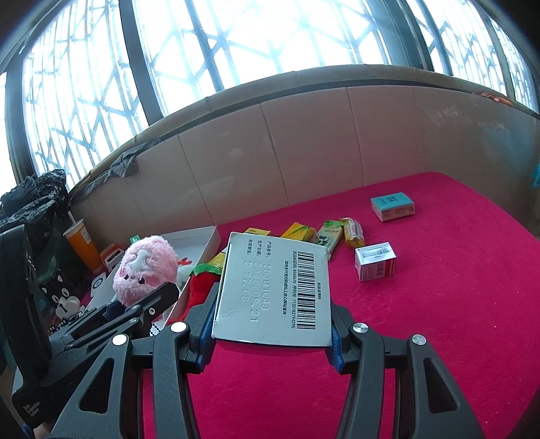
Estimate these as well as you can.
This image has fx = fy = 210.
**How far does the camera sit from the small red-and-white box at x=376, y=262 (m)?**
0.229 meters

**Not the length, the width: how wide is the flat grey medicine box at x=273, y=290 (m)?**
0.051 meters

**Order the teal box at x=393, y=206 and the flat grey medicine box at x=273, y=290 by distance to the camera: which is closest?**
The flat grey medicine box

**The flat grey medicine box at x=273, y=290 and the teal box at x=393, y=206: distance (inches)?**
12.8 inches

